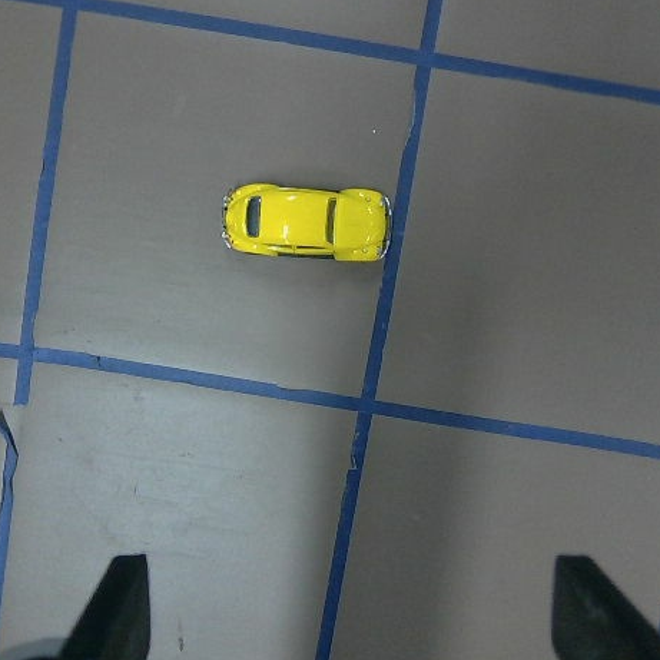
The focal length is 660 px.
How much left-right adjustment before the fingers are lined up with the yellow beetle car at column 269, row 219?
3.0 cm left
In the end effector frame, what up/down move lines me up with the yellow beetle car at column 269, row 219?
9.9 cm up
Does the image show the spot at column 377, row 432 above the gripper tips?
yes
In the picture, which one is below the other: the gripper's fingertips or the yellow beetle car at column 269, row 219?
the gripper's fingertips
